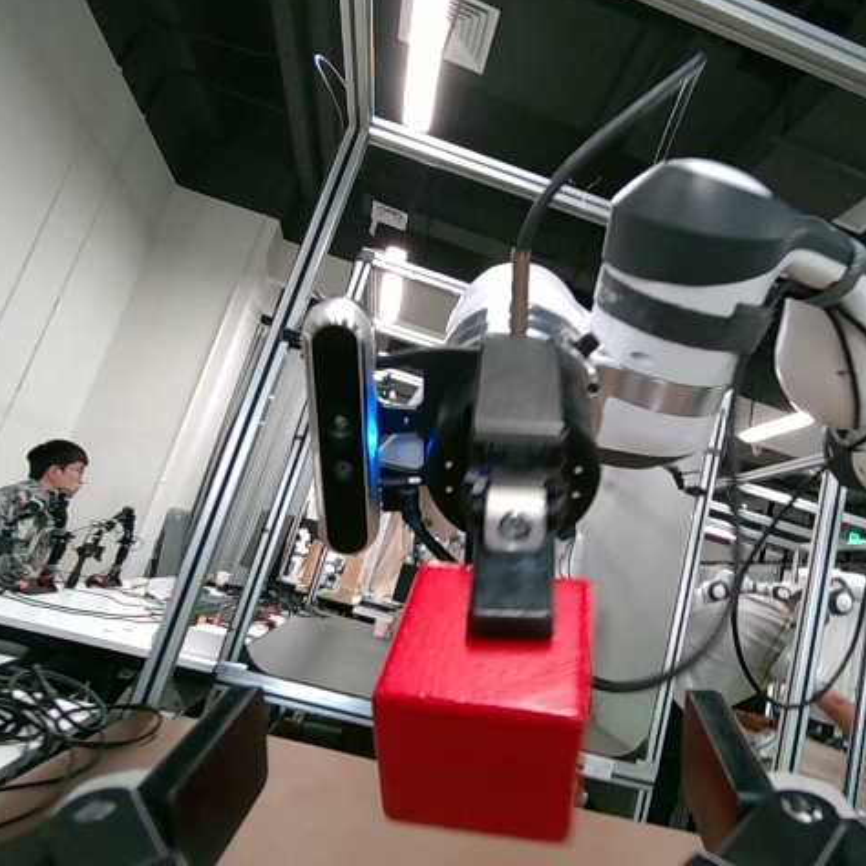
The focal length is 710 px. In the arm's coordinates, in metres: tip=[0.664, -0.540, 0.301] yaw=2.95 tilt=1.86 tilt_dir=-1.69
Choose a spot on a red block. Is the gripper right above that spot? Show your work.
Red block: at (477, 715)
Going straight down, the gripper lands at: (478, 703)
Offset right in the image ≈ 0.001 m
Offset up in the image ≈ -0.015 m
Image right, in the arm's axes = (cos(yaw), sin(yaw)) = (cos(2.95), sin(2.95)) = (-0.982, 0.190)
Image up, in the arm's axes = (-sin(yaw), cos(yaw)) = (-0.190, -0.982)
Move = offset right · image right + offset up · image up = 0.001 · (-0.982, 0.190) + (-0.015) · (-0.190, -0.982) = (0.002, 0.015) m
Goal = tip + move = (0.664, -0.540) + (0.002, 0.015) = (0.666, -0.525) m
Distance to move = √(0.002² + 0.015²) = 0.015 m
Lined up (within 0.02 m)? 0.015 < 0.02, so yes
